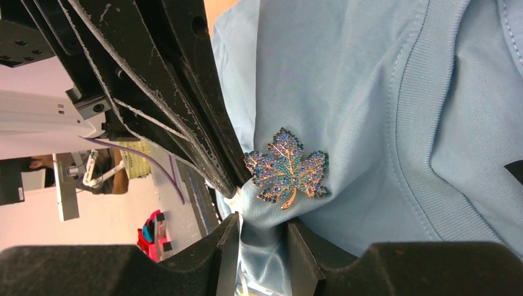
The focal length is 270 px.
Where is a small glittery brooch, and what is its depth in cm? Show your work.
Location: (278, 169)
Opposite edges: (254, 177), (327, 155)
Apparent span = sqrt((327 - 254)**2 + (177 - 155)**2) = 76 px
Physical span ~ 3.7 cm
Depth = focal length * physical span / apparent span = 270 * 3.7 / 76 = 13.1 cm
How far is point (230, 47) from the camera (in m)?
0.28
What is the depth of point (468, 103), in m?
0.10
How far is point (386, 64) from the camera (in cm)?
11.7
